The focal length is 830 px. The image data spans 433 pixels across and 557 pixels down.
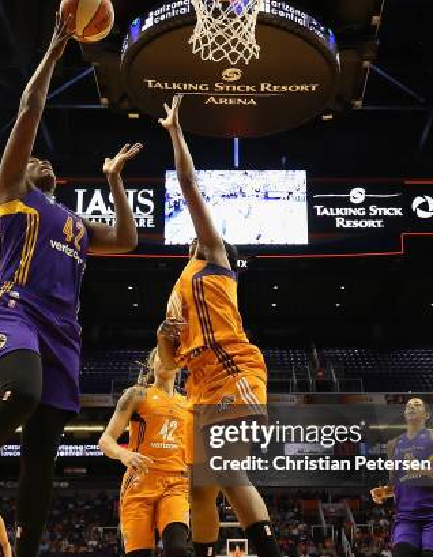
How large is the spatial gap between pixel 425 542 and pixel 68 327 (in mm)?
4582

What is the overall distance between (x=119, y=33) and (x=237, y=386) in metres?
7.24

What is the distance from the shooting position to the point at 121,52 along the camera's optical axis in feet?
33.5

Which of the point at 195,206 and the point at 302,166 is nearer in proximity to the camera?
the point at 195,206

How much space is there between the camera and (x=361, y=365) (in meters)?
27.6

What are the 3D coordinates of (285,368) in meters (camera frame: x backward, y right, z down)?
(-27.20, 2.25, 2.95)

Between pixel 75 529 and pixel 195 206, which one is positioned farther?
pixel 75 529

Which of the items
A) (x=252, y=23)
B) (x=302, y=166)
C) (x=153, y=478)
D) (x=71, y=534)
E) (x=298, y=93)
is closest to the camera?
(x=153, y=478)

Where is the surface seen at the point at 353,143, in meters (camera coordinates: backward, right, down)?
(-21.84, 3.56, -3.51)

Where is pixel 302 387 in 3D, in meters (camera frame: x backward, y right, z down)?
(-25.67, 2.67, 3.37)

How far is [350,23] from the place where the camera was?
33.4 ft

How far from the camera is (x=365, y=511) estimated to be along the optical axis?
81.8 feet

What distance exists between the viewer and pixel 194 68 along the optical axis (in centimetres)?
1001

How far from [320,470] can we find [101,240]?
21.8m

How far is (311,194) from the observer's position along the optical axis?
55.7 feet

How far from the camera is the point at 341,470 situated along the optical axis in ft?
82.3

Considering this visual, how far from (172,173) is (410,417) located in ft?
34.2

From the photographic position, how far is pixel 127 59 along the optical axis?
9.91 meters

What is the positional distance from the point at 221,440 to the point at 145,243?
38.8 ft

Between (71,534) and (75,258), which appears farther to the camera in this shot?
(71,534)

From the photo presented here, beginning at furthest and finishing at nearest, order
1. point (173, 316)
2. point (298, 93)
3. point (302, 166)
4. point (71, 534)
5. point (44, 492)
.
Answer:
1. point (71, 534)
2. point (302, 166)
3. point (298, 93)
4. point (173, 316)
5. point (44, 492)

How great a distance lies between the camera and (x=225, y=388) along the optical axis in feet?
14.0

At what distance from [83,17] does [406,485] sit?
494 centimetres
